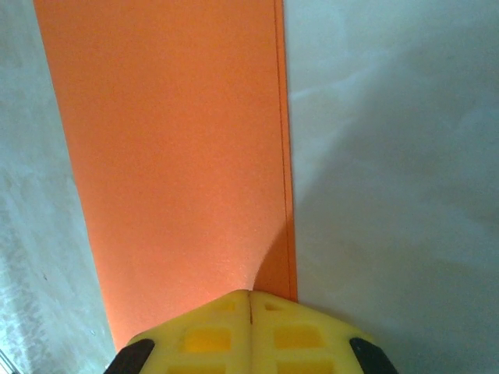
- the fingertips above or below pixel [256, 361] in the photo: above
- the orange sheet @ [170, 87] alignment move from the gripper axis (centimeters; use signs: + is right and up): (-2.1, 6.2)
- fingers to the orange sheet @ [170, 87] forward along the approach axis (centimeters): 1.6
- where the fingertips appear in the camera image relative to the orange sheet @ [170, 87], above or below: below
